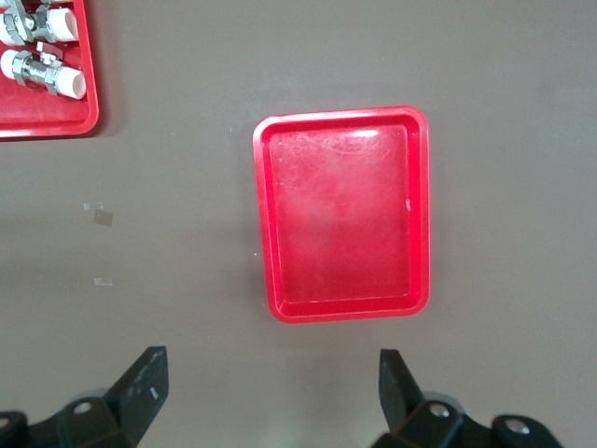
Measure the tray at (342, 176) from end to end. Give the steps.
True size: about 33.3 cm
Endpoints: (338, 111), (352, 318)
Size in the image = sqrt((352 - 338)^2 + (318 - 111)^2) = 207 px
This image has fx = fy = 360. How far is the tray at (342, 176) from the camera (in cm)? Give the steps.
Depth = focal length * true size / size in the image = 360 * 33.3 / 207 = 57.9 cm
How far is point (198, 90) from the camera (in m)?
0.557
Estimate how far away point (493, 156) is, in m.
0.573
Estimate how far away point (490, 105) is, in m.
0.558
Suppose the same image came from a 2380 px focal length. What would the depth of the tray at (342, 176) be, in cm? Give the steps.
Depth = focal length * true size / size in the image = 2380 * 33.3 / 207 = 382.9 cm
